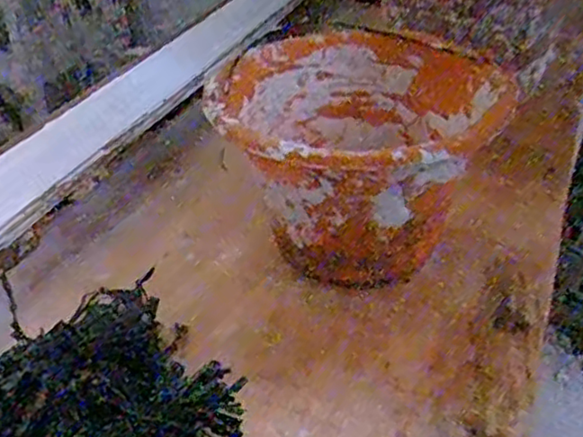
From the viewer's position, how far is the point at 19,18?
6.278 feet

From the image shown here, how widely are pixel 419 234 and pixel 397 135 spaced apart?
173mm

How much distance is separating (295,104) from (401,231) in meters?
0.19

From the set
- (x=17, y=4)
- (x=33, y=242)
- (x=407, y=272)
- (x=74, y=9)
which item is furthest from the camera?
(x=74, y=9)

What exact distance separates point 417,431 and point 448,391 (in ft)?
0.14

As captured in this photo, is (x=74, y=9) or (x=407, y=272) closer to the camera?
(x=407, y=272)

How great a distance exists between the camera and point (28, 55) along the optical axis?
205.2 centimetres

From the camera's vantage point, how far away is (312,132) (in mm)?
684

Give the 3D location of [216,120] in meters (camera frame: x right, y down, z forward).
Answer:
(-0.059, -0.077, 0.539)

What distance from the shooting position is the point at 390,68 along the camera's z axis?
0.68m

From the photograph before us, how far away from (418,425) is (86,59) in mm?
2023

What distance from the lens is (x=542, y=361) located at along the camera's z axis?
20.33 inches

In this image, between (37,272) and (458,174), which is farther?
(37,272)

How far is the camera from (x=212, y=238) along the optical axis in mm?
659

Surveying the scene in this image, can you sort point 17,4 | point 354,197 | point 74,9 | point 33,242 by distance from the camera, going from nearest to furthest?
point 354,197, point 33,242, point 17,4, point 74,9

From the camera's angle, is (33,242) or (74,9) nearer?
(33,242)

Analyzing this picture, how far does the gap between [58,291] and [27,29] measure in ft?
5.24

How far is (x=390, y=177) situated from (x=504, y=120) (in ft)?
0.50

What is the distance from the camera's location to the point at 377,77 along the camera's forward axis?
0.68 meters

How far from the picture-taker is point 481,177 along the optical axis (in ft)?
1.96

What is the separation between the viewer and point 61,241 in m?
0.67

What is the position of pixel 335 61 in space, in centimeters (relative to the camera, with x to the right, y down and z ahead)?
(4.3, -15.5, 67.8)

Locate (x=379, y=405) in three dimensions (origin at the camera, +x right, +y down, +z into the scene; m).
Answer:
(0.065, 0.138, 0.505)
